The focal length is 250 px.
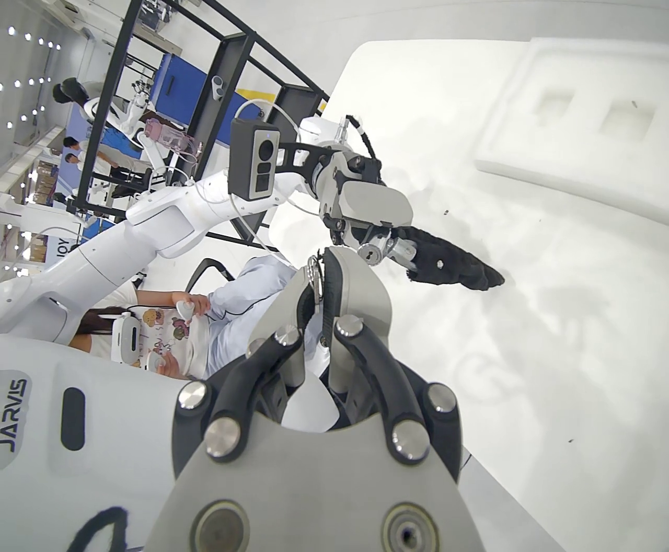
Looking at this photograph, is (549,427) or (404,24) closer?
(549,427)

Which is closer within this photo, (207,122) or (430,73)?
(430,73)

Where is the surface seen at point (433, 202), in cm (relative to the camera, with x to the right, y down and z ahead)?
(19.9, -12.1, 46.0)

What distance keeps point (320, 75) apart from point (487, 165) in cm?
173.5

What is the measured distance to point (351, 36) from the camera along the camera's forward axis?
149.9 centimetres

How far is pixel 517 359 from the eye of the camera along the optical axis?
0.34 m

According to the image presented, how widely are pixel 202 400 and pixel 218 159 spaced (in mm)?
3113

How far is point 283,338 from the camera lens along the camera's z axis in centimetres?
8.5

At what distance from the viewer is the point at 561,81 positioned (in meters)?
0.32

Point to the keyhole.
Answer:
(370, 255)

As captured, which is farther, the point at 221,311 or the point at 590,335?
the point at 221,311

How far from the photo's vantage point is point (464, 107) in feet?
1.43

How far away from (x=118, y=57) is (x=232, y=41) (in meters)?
0.47

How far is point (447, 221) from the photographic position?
43.8cm

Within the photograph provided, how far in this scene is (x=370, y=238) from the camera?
201 millimetres

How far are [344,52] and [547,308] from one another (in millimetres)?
1863

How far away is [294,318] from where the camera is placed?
9.6cm

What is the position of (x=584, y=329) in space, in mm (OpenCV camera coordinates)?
(335, 81, 298)
